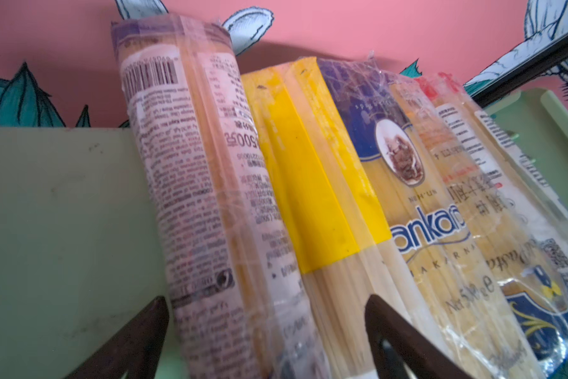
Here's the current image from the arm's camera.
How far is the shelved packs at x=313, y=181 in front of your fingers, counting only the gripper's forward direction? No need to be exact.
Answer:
It's 2 in.
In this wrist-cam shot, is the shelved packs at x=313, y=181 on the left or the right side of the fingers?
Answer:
Going by the photo, right.
